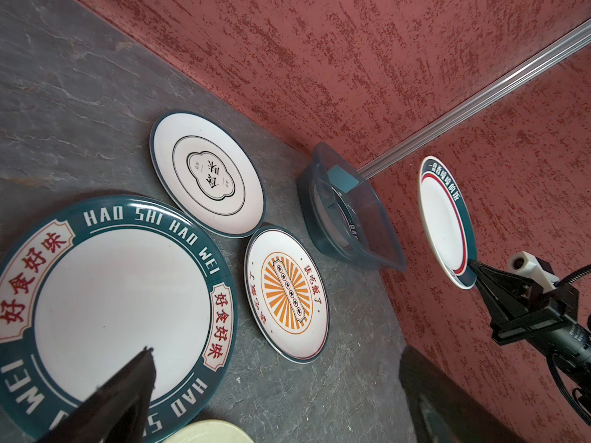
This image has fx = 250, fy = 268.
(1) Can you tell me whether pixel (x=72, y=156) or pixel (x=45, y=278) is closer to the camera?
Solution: Pixel (x=45, y=278).
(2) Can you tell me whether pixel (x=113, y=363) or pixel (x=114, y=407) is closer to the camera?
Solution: Pixel (x=114, y=407).
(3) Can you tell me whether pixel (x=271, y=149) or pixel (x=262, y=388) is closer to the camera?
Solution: Pixel (x=262, y=388).
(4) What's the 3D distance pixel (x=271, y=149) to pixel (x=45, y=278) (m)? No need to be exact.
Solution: 0.43m.
